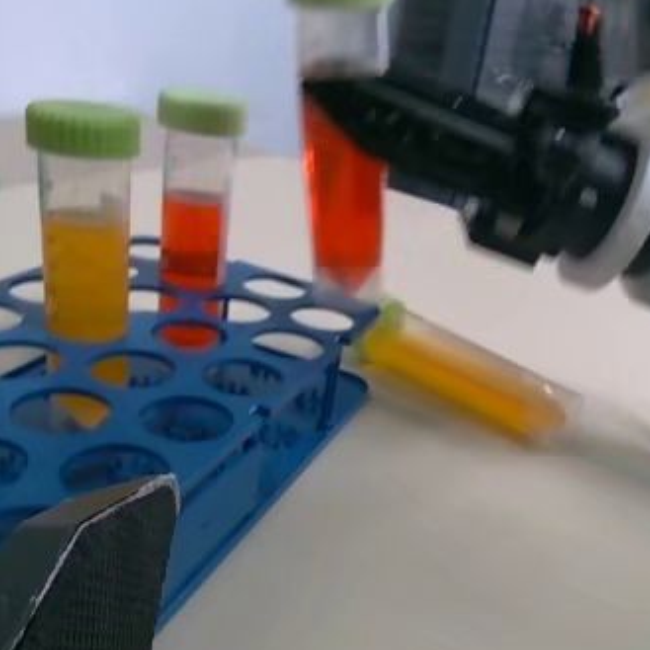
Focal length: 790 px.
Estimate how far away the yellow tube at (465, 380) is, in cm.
37.7
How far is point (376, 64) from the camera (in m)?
0.259
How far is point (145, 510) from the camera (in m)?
0.091
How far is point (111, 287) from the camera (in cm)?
26.9
